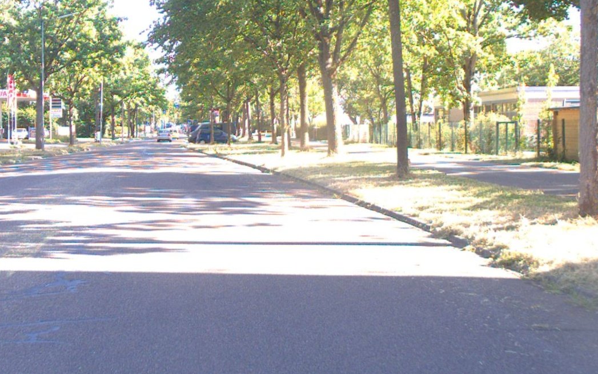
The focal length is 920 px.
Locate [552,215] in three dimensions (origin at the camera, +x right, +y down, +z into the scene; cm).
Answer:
(363, 38, 1372)

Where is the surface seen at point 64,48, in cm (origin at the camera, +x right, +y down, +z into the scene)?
(-1594, -895, 6140)

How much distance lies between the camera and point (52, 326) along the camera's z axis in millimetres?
7033

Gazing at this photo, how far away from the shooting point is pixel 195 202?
61.4 feet

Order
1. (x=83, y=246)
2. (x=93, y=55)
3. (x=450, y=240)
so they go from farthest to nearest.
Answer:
(x=93, y=55)
(x=450, y=240)
(x=83, y=246)

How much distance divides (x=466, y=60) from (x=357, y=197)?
106ft

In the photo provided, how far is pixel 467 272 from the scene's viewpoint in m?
10.1

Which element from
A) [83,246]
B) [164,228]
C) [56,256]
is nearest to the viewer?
[56,256]

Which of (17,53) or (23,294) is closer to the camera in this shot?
(23,294)

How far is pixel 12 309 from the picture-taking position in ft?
24.9

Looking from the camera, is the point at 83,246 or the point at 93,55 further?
the point at 93,55

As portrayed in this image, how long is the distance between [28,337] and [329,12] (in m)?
30.5

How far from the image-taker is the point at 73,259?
34.9 ft

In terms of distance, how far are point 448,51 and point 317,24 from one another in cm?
1563

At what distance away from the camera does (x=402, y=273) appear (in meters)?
9.97

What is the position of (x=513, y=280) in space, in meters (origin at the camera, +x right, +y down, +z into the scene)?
(2.16, 0.89, 9.67)

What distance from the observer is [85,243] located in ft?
39.0

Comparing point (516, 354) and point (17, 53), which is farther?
point (17, 53)

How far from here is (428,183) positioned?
2199 centimetres

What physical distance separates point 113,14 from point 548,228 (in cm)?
5660

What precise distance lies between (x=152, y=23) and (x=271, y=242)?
96.4 ft

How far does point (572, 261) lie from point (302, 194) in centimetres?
1217

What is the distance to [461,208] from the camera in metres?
15.7
